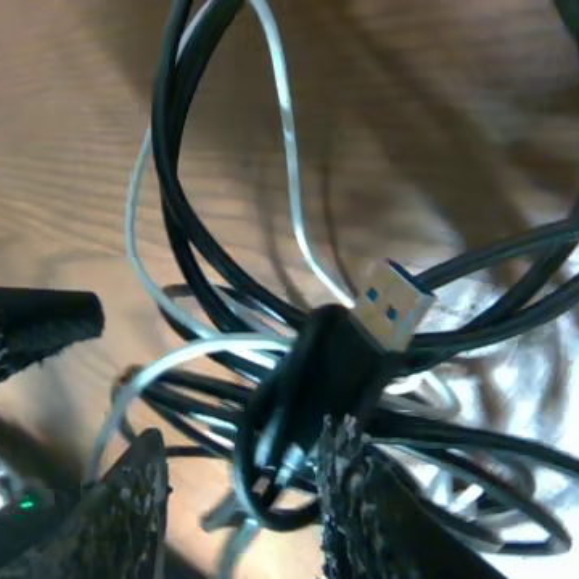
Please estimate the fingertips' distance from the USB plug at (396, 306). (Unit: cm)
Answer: 4.4 centimetres
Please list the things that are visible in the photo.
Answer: The photo shows a tangle of black and white cables, a USB plug, dark gripper fingers, a small green light, and a wood-grained surface.
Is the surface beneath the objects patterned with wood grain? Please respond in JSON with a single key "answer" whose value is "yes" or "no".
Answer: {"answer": "yes"}
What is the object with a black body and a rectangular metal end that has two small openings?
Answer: A USB plug
